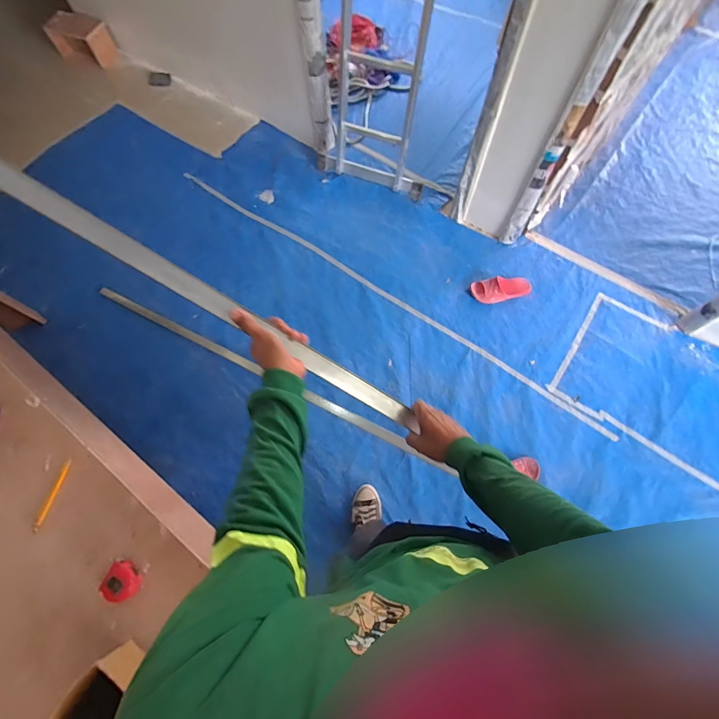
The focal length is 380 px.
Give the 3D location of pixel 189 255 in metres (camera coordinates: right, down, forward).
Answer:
(-0.864, -0.527, 1.896)

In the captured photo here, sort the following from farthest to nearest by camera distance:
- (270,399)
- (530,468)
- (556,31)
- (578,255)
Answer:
1. (578,255)
2. (530,468)
3. (556,31)
4. (270,399)

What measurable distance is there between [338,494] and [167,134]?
2.073 meters

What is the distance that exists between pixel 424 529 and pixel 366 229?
154.1 cm

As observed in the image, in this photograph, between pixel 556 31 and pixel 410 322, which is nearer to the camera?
pixel 556 31

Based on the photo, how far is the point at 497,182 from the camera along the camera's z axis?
5.053 feet

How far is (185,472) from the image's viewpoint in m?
1.476

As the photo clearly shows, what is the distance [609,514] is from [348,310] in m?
1.278

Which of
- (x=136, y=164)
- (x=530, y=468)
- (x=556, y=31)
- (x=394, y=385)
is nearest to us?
(x=556, y=31)

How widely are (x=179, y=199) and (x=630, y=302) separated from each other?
219.4 cm

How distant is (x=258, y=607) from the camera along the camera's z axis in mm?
305

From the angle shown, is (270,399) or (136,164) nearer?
(270,399)

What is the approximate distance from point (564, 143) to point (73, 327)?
6.929 feet

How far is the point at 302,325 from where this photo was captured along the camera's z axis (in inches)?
69.27

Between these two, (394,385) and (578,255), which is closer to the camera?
(394,385)

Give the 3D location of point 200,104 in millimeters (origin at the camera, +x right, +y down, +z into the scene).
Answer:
(-875, -1397, 2050)

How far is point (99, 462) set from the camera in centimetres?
83.2

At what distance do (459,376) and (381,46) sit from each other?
2.032m

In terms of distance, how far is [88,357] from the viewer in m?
1.645

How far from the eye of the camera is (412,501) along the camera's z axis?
1424 millimetres

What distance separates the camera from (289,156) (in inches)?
74.82

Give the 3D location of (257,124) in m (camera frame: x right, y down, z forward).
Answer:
(-0.548, -1.260, 2.009)

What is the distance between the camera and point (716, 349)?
1.518 meters
